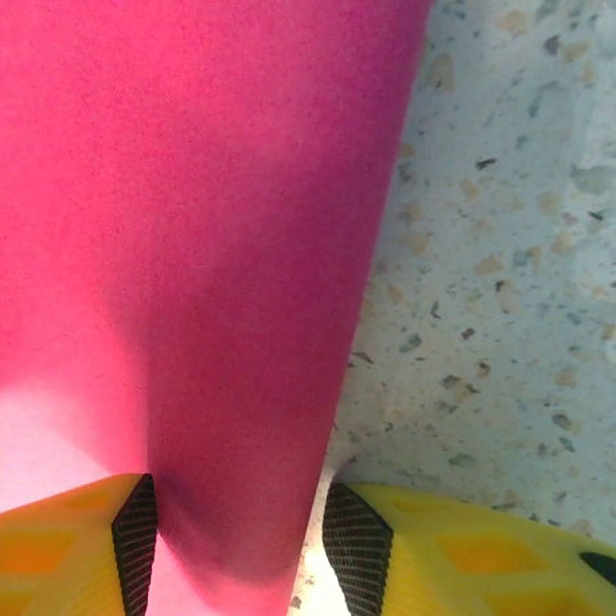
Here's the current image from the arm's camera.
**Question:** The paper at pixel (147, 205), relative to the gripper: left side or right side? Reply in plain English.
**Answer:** With the gripper as reference, the paper at pixel (147, 205) sits to the left.

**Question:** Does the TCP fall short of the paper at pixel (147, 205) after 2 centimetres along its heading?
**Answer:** Nope.

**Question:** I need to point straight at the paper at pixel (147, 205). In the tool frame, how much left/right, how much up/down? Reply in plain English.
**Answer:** To center the paper at pixel (147, 205) on the tool axis, the gripper moves 1.6 centimetres left and 5.0 centimetres up.

